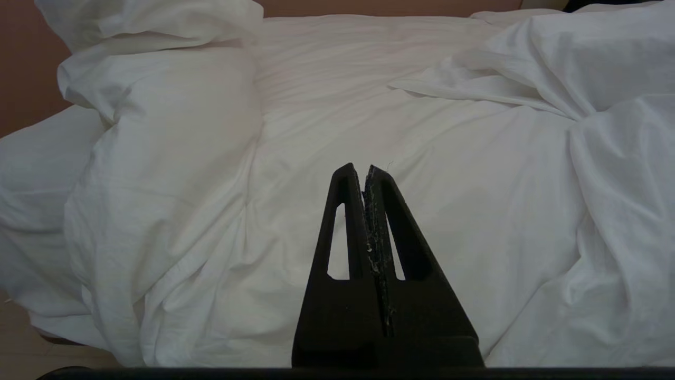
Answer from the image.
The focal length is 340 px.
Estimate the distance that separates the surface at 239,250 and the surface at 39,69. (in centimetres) Roughly 160.4 centimetres
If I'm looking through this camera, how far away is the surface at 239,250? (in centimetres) Roughly 34.1 centimetres
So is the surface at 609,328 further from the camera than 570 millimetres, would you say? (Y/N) N
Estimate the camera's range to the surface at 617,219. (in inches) Roughly 13.2 inches
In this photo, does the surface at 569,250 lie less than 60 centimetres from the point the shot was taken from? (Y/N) Y
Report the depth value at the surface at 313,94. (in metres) Roughly 0.581 metres
